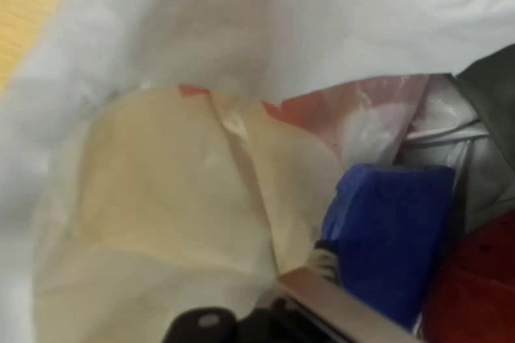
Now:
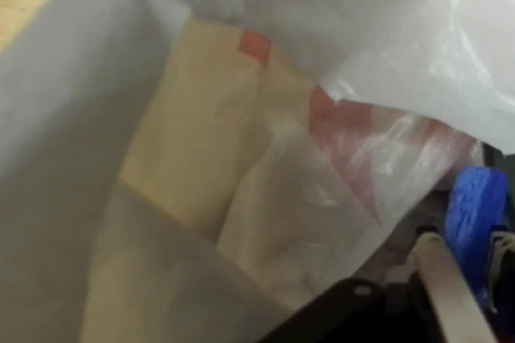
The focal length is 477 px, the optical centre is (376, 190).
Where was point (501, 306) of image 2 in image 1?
on the gripper
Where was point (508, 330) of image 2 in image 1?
on the gripper
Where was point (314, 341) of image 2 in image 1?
on the gripper
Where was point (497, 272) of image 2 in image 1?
on the gripper
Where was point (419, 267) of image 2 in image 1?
on the gripper
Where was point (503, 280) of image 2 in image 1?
on the gripper
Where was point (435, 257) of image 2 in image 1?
on the gripper
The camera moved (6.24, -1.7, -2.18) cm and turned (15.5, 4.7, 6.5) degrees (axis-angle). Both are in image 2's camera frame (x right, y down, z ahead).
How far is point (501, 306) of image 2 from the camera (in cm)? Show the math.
In image 1: it moves with the camera, so can't triangulate
Estimated depth: about 15.1 cm
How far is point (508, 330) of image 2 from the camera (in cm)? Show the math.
In image 1: it moves with the camera, so can't triangulate
Estimated depth: about 14.5 cm
